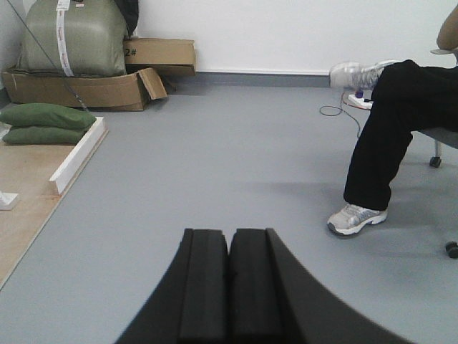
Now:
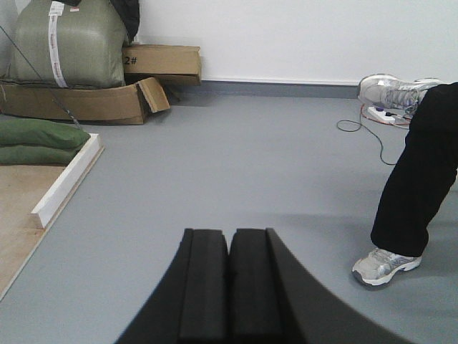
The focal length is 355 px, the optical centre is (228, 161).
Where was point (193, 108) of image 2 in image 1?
[189, 97]
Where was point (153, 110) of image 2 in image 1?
[152, 97]
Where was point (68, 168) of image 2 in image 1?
[78, 146]
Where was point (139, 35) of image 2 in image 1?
[137, 29]
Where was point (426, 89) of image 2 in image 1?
[383, 67]
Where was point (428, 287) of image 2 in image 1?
[391, 236]
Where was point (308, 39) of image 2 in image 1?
[294, 33]
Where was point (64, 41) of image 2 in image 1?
[71, 34]
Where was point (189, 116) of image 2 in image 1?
[185, 103]
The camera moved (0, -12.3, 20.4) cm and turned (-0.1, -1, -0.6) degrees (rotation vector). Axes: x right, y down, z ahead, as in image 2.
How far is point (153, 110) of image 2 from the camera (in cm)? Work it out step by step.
Match in image 1: (152, 97)
Lens distortion: small
Corrected for the turn = (152, 97) rotated by (0.1, 1, 0.6) degrees = (159, 96)
Shift in y = 96 − 110 = -14 px
Pixels from centre = 96 − 161 = -65 px
Depth = (focal length × move down − pixels from centre × move ahead) / shift = (355 × (-12.3) − (-65) × 20.4) / (-14) = (-4366.5 − (-1326)) / (-14) = -3040.5 / (-14) = 217.2 cm
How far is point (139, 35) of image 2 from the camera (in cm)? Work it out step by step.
Match in image 1: (137, 29)
Lens distortion: small
Corrected for the turn = (137, 29) rotated by (0.1, 1, 0.6) degrees = (145, 28)
Shift in y = 28 − 35 = -7 px, too small to triangulate
Depth ≈ 246.5 cm
